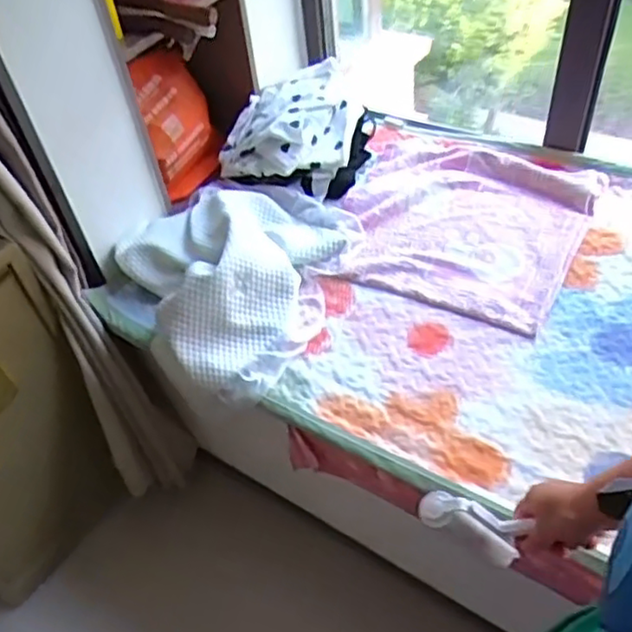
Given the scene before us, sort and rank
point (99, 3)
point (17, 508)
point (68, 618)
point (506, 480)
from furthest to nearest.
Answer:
point (68, 618)
point (17, 508)
point (99, 3)
point (506, 480)

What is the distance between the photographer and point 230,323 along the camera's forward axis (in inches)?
46.50

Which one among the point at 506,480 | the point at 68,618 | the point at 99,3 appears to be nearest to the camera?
the point at 506,480

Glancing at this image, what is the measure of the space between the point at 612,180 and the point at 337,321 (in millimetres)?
666

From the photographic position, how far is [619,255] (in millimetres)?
1277

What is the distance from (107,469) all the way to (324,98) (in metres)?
1.00

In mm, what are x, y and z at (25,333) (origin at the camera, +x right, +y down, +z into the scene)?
(-549, 34, 1194)

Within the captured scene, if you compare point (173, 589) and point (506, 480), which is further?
point (173, 589)

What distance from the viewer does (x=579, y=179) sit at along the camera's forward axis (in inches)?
54.93

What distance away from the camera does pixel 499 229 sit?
1.35 metres

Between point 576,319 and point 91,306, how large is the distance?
2.967 feet

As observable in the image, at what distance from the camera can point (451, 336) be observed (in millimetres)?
1173

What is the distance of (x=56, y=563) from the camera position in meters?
1.50

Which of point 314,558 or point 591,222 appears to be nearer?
point 591,222

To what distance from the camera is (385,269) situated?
1.30m

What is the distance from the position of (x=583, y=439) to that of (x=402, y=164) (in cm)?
77.2

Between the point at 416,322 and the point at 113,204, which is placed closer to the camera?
the point at 416,322

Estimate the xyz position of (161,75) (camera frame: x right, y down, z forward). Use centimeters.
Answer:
(-37.1, -57.5, 155.6)

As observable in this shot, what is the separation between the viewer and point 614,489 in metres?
0.53

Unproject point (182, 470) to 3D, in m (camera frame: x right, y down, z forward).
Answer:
(-0.328, 0.379, 1.563)

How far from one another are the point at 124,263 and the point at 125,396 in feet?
0.96

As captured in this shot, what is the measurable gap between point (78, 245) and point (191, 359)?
33.1cm

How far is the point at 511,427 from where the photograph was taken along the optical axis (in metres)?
1.04
